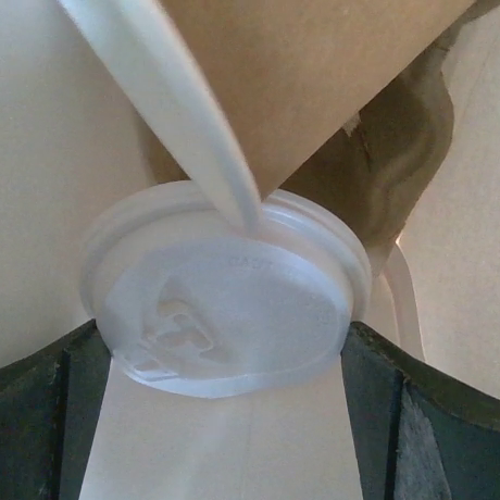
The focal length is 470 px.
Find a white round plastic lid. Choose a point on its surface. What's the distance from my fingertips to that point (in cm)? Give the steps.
Where the fingertips would meet: pixel (228, 321), depth ~ 14.9 cm
White round plastic lid: pixel (222, 307), depth ~ 13.0 cm
Forward = object depth - fingertip depth = 13.0 - 14.9 = -1.9 cm
Right of the fingertips ~ -0.1 cm
Down from the fingertips ~ -0.6 cm
Distance = sqrt(forward**2 + right**2 + down**2) = sqrt((-1.9)**2 + (-0.1)**2 + (-0.6)**2) = 2.0 cm
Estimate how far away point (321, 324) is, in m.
0.134
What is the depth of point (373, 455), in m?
0.111
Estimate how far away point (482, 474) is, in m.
0.061
